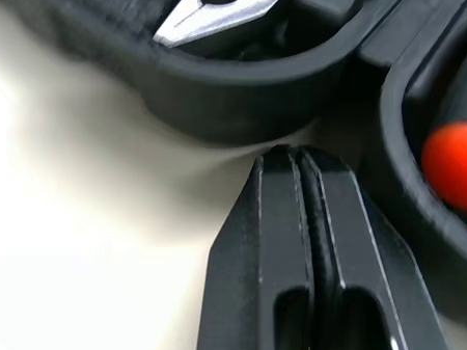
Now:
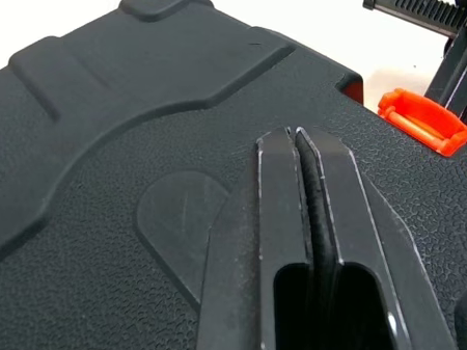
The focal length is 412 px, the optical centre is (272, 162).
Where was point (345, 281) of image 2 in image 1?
on the gripper
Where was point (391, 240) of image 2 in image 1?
on the gripper
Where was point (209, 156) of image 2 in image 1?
out of view
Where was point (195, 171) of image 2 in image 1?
out of view
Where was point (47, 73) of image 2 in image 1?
out of view
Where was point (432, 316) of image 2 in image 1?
on the gripper
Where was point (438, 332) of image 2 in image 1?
on the gripper
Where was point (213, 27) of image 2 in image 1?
out of view
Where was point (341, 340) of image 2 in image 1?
on the gripper
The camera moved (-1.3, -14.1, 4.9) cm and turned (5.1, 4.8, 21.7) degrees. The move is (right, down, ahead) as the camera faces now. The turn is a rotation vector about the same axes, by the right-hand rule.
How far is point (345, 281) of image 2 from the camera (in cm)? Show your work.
In image 1: it moves with the camera, so can't triangulate
Estimated depth ≈ 5.9 cm
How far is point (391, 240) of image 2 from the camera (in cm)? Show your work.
In image 1: it moves with the camera, so can't triangulate
Estimated depth ≈ 6.2 cm
